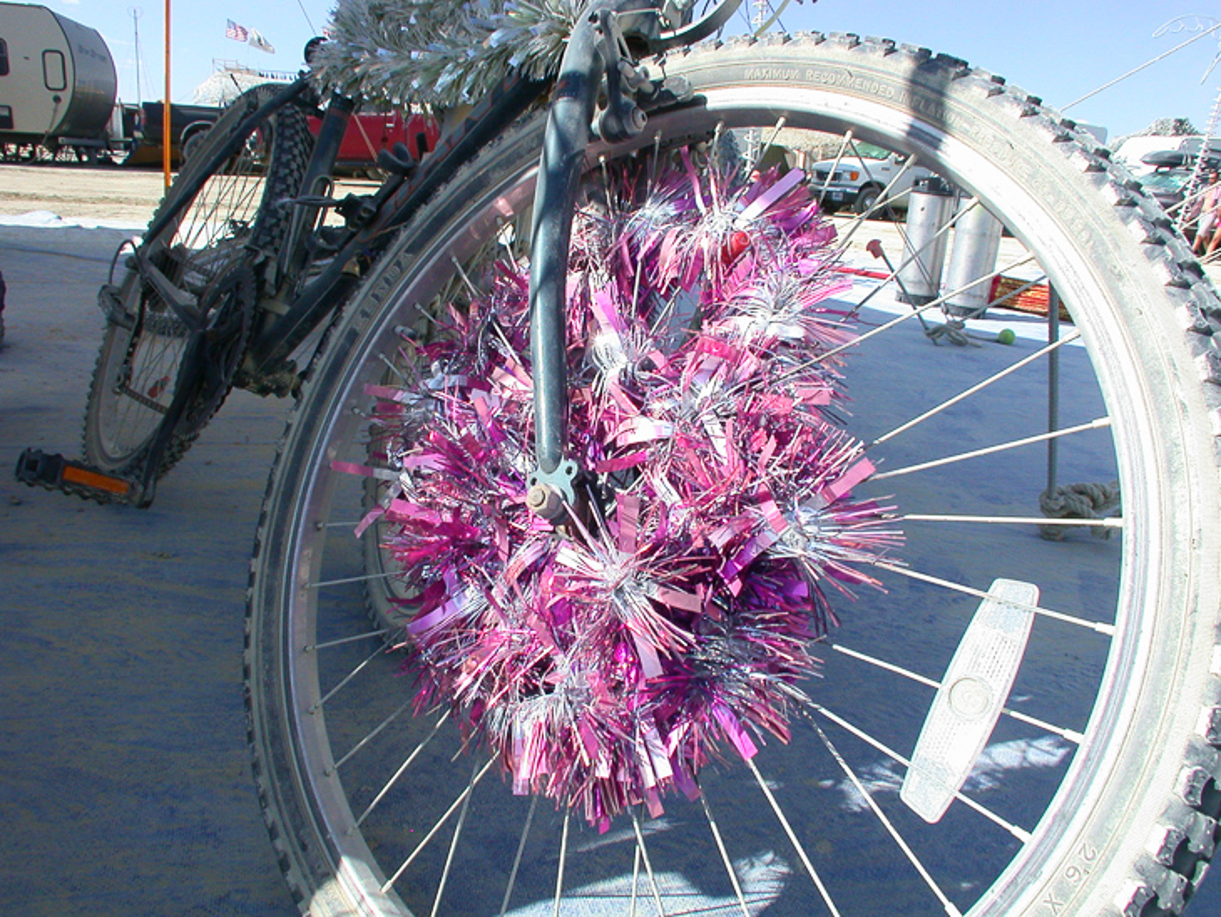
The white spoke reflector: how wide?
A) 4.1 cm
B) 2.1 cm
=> A) 4.1 cm
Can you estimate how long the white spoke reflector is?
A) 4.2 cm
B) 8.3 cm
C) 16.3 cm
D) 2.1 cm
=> C) 16.3 cm
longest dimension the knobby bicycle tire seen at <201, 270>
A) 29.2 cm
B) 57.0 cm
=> B) 57.0 cm
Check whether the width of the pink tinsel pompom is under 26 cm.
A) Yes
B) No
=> B) No
